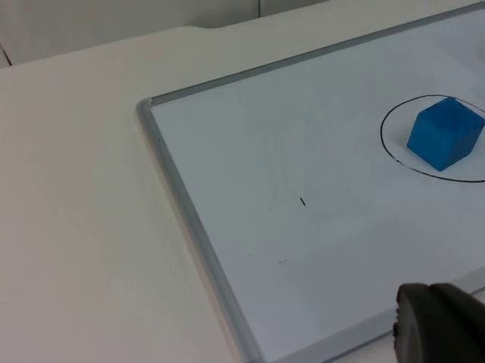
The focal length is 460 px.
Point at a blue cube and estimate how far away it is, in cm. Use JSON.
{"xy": [447, 128], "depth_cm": 47.3}
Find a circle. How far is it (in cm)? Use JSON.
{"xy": [395, 147], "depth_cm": 53.0}
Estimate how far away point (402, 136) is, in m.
0.542
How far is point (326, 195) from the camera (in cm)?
49.0
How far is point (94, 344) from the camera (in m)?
0.396
